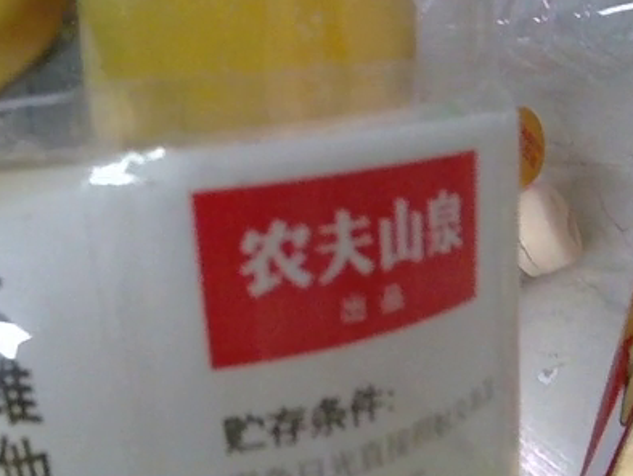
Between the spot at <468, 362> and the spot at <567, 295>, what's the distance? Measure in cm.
The vector from the spot at <468, 362> to the spot at <567, 295> has a length of 20.6 cm.
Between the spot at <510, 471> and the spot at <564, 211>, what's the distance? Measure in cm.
The vector from the spot at <510, 471> to the spot at <564, 211> has a length of 17.9 cm.
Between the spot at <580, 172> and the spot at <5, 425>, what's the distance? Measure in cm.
The vector from the spot at <580, 172> to the spot at <5, 425> has a length of 24.7 cm.
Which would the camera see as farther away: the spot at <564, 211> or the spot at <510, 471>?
Of the pair the spot at <564, 211> and the spot at <510, 471>, the one farther out is the spot at <564, 211>.
